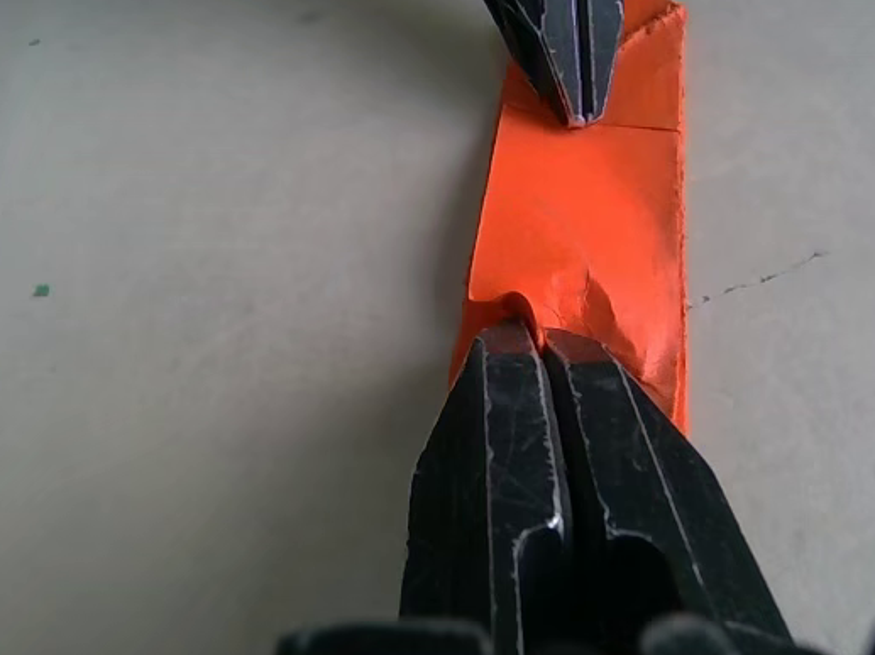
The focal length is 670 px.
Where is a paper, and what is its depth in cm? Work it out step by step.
Pixel: (583, 227)
Edges: (489, 174), (684, 208)
Size in pixels = √((684 − 489)² + (208 − 174)²) = 198 px
True size ≈ 3.7 cm
Depth = focal length × true size ÷ size in pixels = 670 × 3.7 ÷ 198 = 12.5 cm
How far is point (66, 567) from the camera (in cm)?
9.3
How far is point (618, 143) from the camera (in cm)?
13.0
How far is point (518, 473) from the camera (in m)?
0.063
